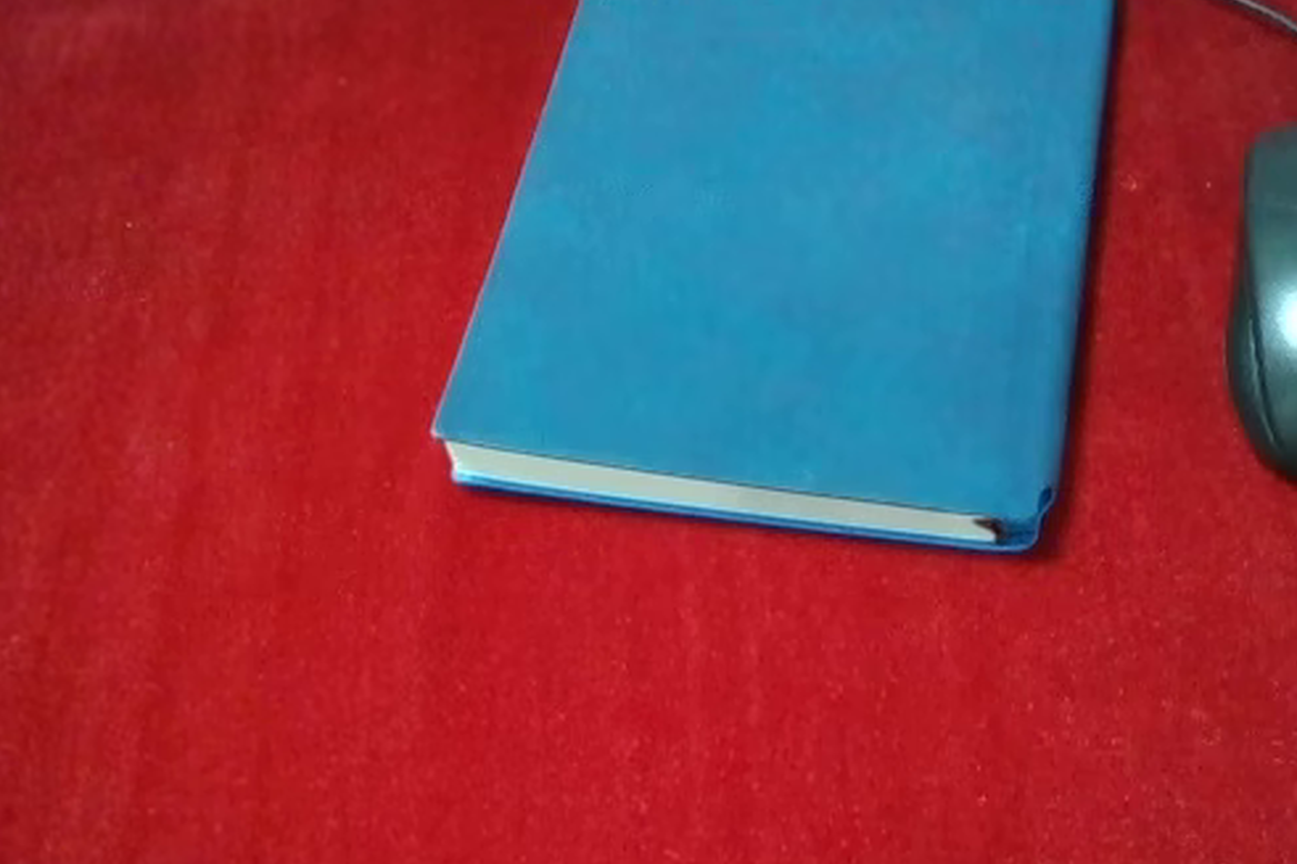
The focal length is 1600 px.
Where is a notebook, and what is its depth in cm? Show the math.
Location: (785, 286)
Edges: (517, 195), (1083, 261)
Size in pixels = √((1083 − 517)² + (261 − 195)²) = 570 px
Physical size ≈ 15.4 cm
Depth = focal length × physical size / size in pixels = 1600 × 15.4 / 570 = 43.2 cm
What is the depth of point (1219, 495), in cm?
39.8
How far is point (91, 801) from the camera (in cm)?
38.7
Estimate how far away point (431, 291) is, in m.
0.46
